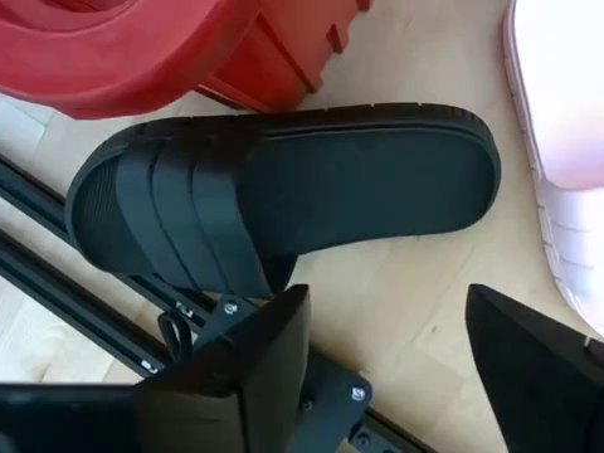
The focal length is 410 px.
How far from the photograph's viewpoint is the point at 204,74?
0.104 m

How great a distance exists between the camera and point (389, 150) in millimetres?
211

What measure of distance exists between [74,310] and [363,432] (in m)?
0.228

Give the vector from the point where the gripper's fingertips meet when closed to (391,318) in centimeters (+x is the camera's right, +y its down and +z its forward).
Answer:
(4.3, 4.5, 17.2)

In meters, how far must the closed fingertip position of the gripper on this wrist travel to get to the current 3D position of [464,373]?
0.030

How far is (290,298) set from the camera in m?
0.093

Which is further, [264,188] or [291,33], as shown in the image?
[264,188]

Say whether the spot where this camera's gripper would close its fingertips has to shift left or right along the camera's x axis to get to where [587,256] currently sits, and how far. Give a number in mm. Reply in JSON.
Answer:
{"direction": "right", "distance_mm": 140}

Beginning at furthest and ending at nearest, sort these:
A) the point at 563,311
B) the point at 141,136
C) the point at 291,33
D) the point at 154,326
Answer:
the point at 154,326
the point at 563,311
the point at 141,136
the point at 291,33

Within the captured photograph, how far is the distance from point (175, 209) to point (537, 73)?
0.706 feet

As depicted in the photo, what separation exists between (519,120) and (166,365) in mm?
295

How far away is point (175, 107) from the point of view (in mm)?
301

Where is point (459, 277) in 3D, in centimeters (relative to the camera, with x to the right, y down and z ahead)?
(10.7, 3.5, 26.7)

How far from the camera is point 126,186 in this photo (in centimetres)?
21.3

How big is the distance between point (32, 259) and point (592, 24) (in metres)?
0.414

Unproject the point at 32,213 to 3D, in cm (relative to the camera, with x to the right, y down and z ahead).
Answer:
(-20.1, -1.0, 32.2)

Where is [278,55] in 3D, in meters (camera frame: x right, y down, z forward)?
(-0.010, -0.078, 0.188)

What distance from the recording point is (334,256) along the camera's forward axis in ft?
0.934

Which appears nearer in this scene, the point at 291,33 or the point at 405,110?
the point at 291,33

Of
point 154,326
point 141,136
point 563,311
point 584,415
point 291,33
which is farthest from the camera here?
point 154,326

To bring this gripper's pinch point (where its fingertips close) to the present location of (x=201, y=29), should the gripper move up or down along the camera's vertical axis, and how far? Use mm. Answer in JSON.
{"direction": "up", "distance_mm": 64}

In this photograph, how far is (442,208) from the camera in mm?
224

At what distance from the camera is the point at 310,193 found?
226mm

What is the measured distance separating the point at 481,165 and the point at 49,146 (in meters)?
0.312

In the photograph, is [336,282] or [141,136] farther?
[336,282]

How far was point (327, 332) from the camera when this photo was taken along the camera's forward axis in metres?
0.290
